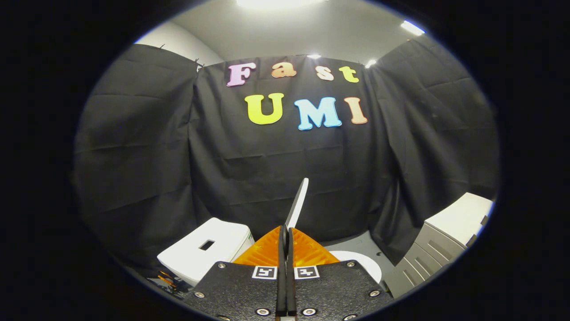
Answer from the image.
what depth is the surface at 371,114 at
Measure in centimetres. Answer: Close to 114.7cm.
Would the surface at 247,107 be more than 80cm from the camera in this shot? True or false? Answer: True
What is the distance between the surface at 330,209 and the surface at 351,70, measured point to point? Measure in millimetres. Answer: Roughly 1664mm.
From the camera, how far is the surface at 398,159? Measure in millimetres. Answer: The surface at 398,159 sits about 908mm away.
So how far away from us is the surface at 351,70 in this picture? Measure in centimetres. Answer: About 121.3cm.
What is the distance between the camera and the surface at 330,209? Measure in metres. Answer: Maybe 1.099m.
